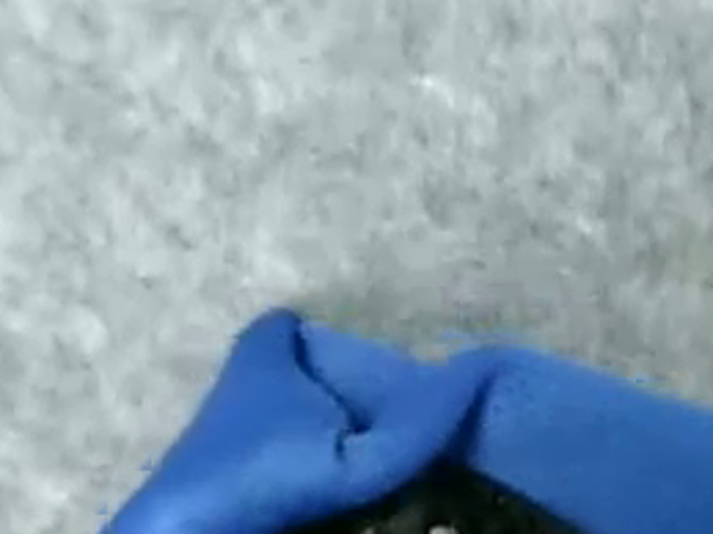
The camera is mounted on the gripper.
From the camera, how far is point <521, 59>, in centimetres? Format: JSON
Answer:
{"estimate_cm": 13.1}
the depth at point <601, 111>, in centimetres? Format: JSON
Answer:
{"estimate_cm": 13.1}
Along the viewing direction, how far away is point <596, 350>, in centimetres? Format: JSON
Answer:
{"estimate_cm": 13.4}
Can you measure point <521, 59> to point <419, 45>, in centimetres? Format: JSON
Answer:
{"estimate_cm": 1.1}
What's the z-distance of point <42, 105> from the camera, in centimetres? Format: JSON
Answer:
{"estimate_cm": 12.9}
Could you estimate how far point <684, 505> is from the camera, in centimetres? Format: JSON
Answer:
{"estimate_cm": 12.9}
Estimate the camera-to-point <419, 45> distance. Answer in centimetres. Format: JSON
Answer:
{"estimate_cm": 13.0}
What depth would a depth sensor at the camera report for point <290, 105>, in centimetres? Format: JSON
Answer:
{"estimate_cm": 13.0}
